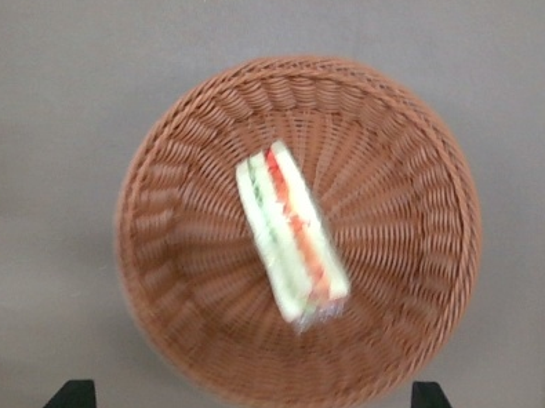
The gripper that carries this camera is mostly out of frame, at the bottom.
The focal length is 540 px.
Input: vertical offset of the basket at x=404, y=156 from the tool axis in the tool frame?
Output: 0.055 m up.
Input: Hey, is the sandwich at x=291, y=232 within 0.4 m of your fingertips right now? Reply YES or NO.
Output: YES.
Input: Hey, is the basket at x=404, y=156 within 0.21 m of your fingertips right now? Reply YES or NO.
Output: NO.
